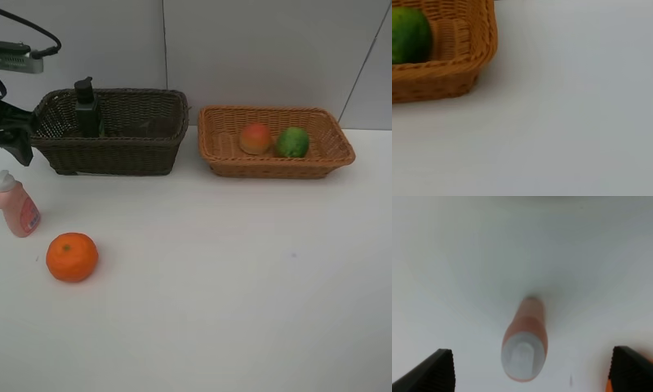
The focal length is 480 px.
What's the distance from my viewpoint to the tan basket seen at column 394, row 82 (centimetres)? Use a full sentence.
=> The estimated depth of the tan basket seen at column 394, row 82 from the camera is 47.5 cm.
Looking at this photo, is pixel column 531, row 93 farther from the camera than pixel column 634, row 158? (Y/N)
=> Y
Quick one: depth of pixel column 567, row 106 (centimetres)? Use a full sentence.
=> Pixel column 567, row 106 lies at roughly 50.5 cm from the camera.
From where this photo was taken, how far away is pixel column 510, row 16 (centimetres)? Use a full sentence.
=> Pixel column 510, row 16 lies at roughly 63.5 cm from the camera.
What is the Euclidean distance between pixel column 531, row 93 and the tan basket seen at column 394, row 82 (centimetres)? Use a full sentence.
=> The vector from pixel column 531, row 93 to the tan basket seen at column 394, row 82 has a length of 14.1 cm.
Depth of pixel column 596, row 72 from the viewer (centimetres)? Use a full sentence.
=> The estimated depth of pixel column 596, row 72 from the camera is 54.1 cm.
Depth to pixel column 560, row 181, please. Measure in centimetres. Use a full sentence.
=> The camera sees pixel column 560, row 181 at a depth of 43.4 cm.
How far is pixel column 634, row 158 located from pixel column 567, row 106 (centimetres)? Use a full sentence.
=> As the crow flies, pixel column 634, row 158 to pixel column 567, row 106 is 9.4 cm.
